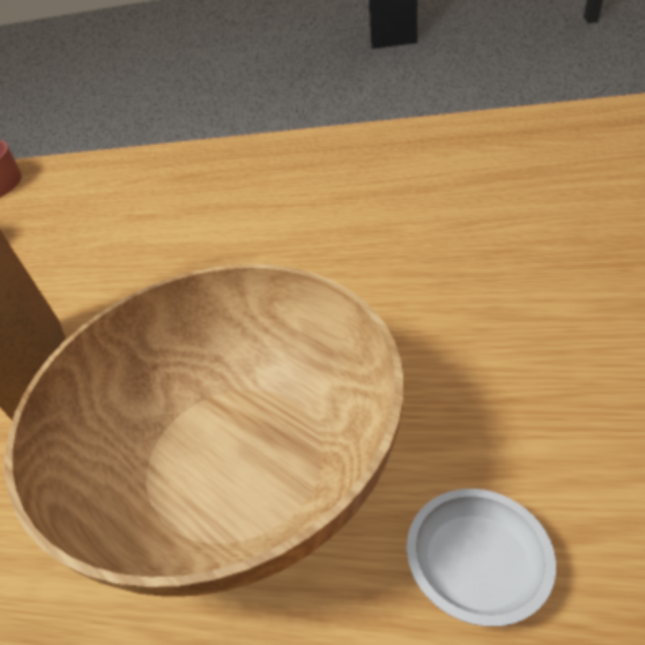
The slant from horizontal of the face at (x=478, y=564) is 0 degrees.
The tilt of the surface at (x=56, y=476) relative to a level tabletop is 62 degrees.
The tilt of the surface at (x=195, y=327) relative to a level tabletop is 58 degrees.
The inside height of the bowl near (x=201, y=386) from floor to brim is 59 millimetres.
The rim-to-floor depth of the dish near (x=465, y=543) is 9 millimetres.
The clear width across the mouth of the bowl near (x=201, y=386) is 173 millimetres.
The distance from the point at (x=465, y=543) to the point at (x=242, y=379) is 152 millimetres.
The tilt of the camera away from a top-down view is 48 degrees.
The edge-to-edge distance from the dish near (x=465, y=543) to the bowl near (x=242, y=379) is 27 millimetres.
